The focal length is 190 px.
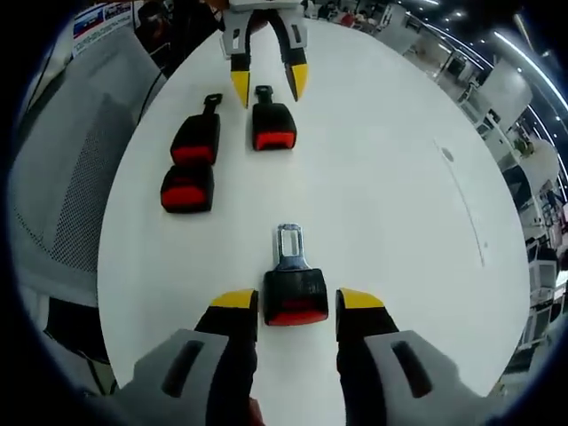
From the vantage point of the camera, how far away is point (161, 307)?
134 mm

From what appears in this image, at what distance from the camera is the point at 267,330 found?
146 millimetres

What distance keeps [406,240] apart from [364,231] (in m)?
0.071

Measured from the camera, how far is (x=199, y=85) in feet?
0.925

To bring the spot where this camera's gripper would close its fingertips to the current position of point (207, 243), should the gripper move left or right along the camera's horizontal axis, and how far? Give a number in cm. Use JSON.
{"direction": "left", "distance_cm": 8.4}

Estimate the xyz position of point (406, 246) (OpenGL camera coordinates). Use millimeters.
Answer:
(155, -44, -210)

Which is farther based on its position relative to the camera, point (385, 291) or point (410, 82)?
point (410, 82)

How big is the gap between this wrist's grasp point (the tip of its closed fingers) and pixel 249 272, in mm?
58

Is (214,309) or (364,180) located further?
(364,180)

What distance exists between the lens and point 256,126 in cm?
19.9

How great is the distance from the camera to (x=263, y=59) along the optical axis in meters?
0.341

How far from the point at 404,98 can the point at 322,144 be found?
0.332 metres

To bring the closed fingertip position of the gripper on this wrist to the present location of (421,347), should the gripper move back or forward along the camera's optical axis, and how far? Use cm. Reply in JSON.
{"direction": "back", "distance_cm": 8.1}

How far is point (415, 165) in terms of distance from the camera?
271 mm

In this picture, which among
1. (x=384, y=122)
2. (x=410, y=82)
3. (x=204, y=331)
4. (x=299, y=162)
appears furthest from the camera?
(x=410, y=82)

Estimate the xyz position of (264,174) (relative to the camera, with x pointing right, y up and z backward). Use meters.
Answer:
(-0.028, 0.045, -0.217)

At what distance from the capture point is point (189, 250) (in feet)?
0.539

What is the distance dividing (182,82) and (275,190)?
13.47 inches

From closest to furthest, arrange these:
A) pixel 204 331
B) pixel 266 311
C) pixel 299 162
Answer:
pixel 204 331, pixel 266 311, pixel 299 162

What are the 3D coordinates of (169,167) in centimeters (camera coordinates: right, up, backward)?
(-15.1, 5.8, -19.9)

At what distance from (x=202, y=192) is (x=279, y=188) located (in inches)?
3.38

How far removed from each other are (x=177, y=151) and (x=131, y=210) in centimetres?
9.3

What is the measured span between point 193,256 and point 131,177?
14.7cm

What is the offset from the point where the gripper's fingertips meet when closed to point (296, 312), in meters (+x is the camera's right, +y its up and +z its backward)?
(0.002, -0.014, -0.004)

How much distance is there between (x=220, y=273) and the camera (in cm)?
16.1

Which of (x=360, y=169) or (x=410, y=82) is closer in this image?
(x=360, y=169)

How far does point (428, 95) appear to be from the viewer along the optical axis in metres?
0.424
